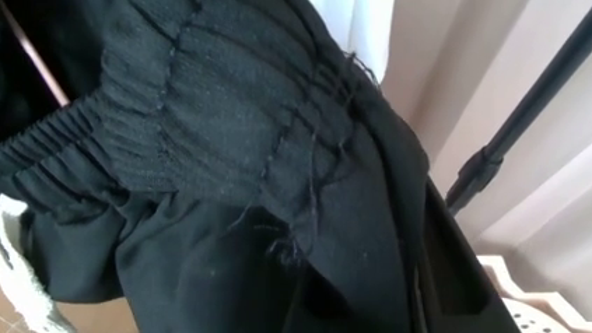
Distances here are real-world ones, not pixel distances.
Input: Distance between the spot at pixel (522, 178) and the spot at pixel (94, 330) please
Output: Approx. 101.4cm.
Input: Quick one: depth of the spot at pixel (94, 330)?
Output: Approx. 106.8cm.
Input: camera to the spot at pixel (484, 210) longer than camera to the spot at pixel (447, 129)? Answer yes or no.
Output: Yes.
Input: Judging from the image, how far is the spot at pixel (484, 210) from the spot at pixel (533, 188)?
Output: Approx. 17.0cm.
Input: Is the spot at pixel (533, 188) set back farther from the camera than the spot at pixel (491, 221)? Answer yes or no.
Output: No.
